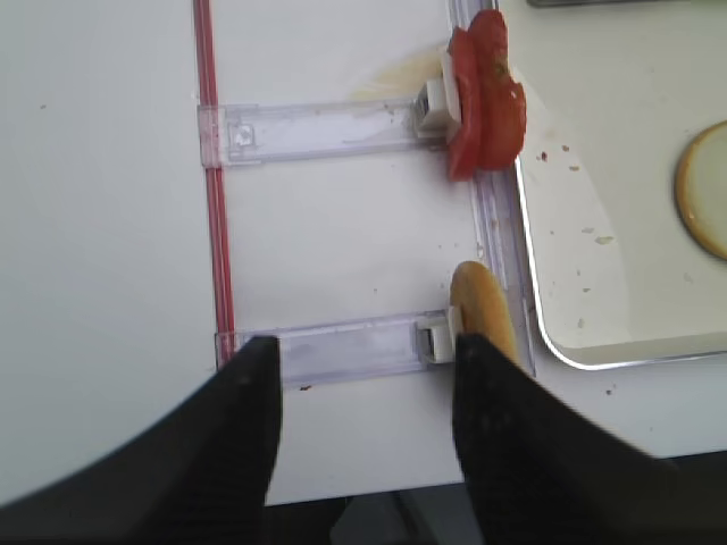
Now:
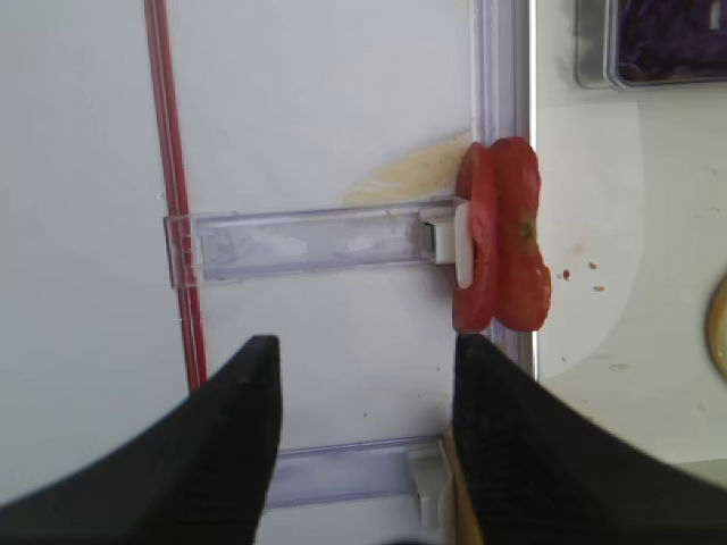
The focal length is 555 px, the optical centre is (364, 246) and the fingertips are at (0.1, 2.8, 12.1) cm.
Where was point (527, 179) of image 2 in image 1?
[496, 28]
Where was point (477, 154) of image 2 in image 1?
[456, 29]
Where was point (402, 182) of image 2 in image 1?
[397, 84]
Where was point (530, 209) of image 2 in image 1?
[501, 51]
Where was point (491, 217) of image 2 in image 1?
[471, 66]
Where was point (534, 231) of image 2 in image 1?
[506, 67]
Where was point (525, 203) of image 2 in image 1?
[496, 45]
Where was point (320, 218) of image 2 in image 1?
[330, 110]
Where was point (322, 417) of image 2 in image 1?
[333, 293]
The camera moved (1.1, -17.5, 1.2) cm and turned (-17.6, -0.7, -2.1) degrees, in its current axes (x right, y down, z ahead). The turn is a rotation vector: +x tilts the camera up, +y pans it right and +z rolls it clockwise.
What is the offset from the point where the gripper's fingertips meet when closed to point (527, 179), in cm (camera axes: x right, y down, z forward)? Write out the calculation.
Same point in image 1: (496, 28)
Lens distortion: small
Without the rotation = (496, 28) rotated by (17.6, 0.7, 2.1) degrees = (543, -199)
Shift in y = -199 - 179 = -378 px
Pixels from centre = -199 - 246 = -445 px
Depth = (focal length * move down - pixels from centre * move ahead) / shift = (555 * (-17.5) - (-445) * 1.2) / (-378) = (-9712.5 - (-534)) / (-378) = -9178.5 / (-378) = 24.3 cm
Right of the camera = (x - centre x) * depth / focal length = (527 - 364) * 24.3 / 555 = 7.1 cm
Down from the camera = (y - centre y) * depth / focal length = (179 - 246) * 24.3 / 555 = -2.9 cm
From the fingertips = (right, down, depth) - fingertips = (7.1, -2.9, 24.3) - (0.1, 2.8, 12.1) = (7.0, -5.7, 12.2) cm
Between the fingers? no
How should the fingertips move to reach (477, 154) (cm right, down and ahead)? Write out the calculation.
Same point in image 1: (456, 29)
Lens distortion: small
Without the rotation = (456, 29) rotated by (17.6, 0.7, 2.1) degrees = (495, -199)
Shift in y = -199 - 154 = -353 px
Pixels from centre = -199 - 246 = -445 px
Depth = (focal length * move down - pixels from centre * move ahead) / shift = (555 * (-17.5) - (-445) * 1.2) / (-353) = (-9712.5 - (-534)) / (-353) = -9178.5 / (-353) = 26.0 cm
Right of the camera = (x - centre x) * depth / focal length = (477 - 364) * 26.0 / 555 = 5.3 cm
Down from the camera = (y - centre y) * depth / focal length = (154 - 246) * 26.0 / 555 = -4.3 cm
From the fingertips = (right, down, depth) - fingertips = (5.3, -4.3, 26.0) - (0.1, 2.8, 12.1) = (5.2, -7.1, 13.9) cm
Between the fingers? no
